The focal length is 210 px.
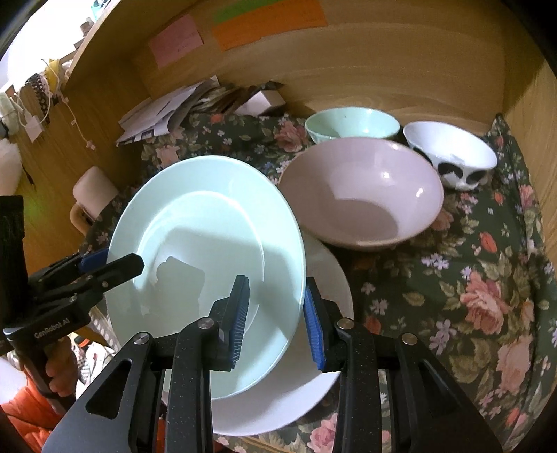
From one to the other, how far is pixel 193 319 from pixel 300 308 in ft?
0.26

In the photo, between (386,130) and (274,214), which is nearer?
(274,214)

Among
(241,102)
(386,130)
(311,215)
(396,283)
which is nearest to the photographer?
(396,283)

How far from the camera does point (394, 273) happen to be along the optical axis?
6.47 inches

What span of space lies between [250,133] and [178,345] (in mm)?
330

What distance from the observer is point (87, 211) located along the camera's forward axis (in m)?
0.32

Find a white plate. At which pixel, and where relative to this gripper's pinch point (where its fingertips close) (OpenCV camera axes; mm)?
(330, 284), offset (41, 3, 20)

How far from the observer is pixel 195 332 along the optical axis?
71 mm

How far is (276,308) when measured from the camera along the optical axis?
0.391ft

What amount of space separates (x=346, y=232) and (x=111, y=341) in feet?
1.15

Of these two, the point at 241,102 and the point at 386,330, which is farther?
the point at 241,102

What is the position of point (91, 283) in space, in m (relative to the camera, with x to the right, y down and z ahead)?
(-0.126, 0.036, 0.107)

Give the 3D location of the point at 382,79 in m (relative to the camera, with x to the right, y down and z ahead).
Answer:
(0.181, -0.249, 0.255)

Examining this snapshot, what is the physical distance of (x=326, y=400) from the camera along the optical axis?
11.8 cm

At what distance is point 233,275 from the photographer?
5.47 inches

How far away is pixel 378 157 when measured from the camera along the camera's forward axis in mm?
218

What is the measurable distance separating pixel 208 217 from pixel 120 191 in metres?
0.40

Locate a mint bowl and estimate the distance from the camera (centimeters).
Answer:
(351, 122), 32.5 centimeters

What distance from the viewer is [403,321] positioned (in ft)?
0.44

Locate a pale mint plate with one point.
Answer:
(209, 223)

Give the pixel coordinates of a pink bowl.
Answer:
(362, 188)
